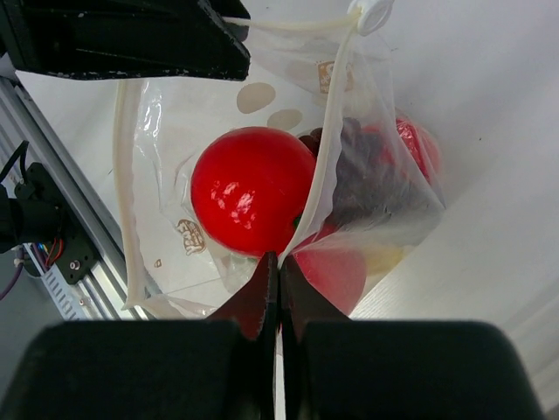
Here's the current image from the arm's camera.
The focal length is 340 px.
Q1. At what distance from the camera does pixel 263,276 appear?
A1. I'd estimate 110 millimeters.

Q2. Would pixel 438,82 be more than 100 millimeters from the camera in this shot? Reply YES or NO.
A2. YES

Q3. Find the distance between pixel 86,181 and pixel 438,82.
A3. The distance is about 482 millimeters.

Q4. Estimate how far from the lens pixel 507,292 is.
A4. Pixel 507,292 sits about 306 millimeters away.

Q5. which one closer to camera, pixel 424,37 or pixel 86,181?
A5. The closer one is pixel 424,37.

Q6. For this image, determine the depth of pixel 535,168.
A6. It's roughly 301 millimeters from the lens.

